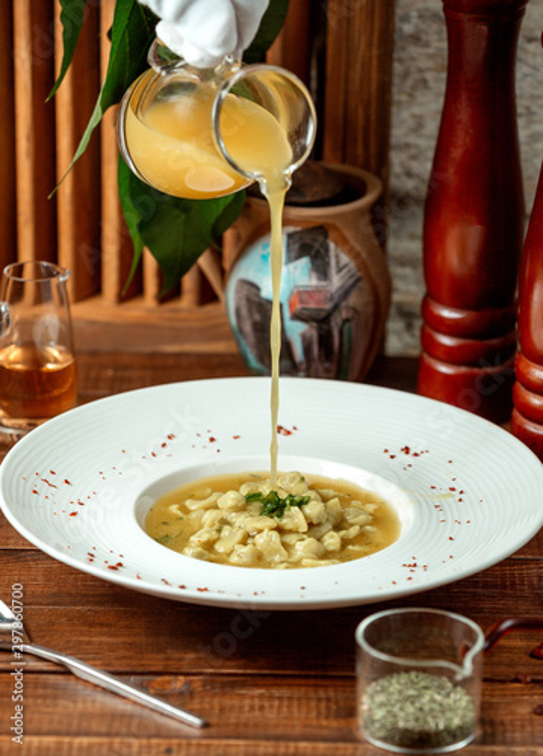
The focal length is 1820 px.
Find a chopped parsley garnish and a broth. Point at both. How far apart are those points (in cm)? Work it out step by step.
Chopped parsley garnish: at (276, 502), depth ≈ 99.1 cm
Broth: at (273, 536), depth ≈ 95.9 cm
Difference in the image plane ≈ 1.5 cm
Depth difference = 99.1 − 95.9 = 3.2 cm
Total distance = √(difference in the image plane² + depth difference²) = √(1.5² + 3.2²) = 3.5 cm
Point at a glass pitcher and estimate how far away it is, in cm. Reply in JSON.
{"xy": [214, 126], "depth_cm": 90.1}
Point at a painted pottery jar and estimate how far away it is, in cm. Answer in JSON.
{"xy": [313, 275], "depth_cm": 115.6}
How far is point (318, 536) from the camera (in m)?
0.98
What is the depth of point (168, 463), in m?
1.04
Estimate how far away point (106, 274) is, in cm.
128.6
